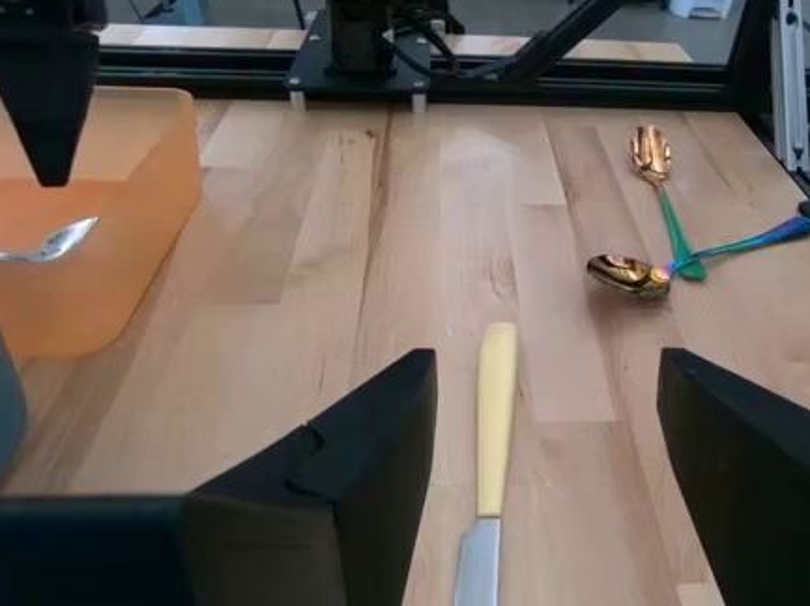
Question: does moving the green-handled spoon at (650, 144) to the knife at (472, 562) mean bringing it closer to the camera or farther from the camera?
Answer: Closer

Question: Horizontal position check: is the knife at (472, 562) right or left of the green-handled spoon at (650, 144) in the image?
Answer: Left

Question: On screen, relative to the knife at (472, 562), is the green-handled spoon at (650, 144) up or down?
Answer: Up

